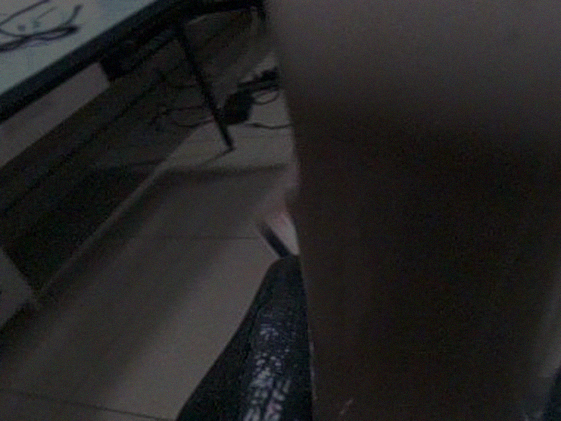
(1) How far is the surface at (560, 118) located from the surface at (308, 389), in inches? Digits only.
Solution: 1.4
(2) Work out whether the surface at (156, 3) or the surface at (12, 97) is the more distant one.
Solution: surface at (156, 3)
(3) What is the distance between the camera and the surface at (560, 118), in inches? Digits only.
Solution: 1.9
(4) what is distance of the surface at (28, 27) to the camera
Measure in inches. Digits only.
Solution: 34.5
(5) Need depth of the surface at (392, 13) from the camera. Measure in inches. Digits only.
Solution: 2.0
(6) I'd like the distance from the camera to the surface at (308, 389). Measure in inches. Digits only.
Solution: 2.3
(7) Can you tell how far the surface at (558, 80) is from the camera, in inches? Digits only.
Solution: 1.9
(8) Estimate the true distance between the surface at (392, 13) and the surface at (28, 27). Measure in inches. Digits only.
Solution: 36.6
